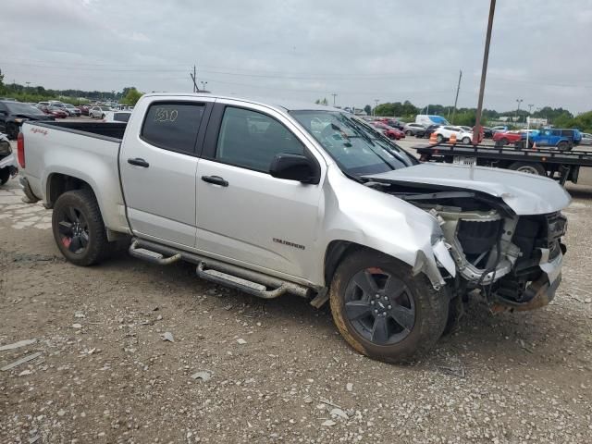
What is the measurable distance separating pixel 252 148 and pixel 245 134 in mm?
150

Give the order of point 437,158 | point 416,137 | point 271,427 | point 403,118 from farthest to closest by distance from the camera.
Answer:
point 403,118
point 416,137
point 437,158
point 271,427

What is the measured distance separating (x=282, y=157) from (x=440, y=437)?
1980mm

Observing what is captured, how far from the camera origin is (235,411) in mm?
2855

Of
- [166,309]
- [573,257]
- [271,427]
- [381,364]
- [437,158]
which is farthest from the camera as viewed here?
[437,158]

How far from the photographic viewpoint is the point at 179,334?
3.73 m

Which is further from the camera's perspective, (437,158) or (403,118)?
(403,118)

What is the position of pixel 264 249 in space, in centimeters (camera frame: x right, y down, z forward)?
(-25, 21, 377)

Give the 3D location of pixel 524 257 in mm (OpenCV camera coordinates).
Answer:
(1614, 251, 3408)

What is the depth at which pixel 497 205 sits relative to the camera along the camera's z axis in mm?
3197

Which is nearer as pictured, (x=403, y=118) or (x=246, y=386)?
(x=246, y=386)

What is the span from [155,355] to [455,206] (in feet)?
7.73

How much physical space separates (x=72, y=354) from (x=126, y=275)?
1.59m

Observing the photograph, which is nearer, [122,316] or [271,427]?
[271,427]

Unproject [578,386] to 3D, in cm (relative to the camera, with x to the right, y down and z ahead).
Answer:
(191, 111, 327)

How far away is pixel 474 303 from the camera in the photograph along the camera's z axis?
178 inches

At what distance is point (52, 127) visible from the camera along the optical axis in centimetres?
505

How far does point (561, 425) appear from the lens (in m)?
2.84

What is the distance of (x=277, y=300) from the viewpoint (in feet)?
14.7

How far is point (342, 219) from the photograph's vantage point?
332cm

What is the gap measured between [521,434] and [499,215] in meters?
1.35

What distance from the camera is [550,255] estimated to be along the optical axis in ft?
11.5

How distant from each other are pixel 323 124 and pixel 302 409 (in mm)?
2216
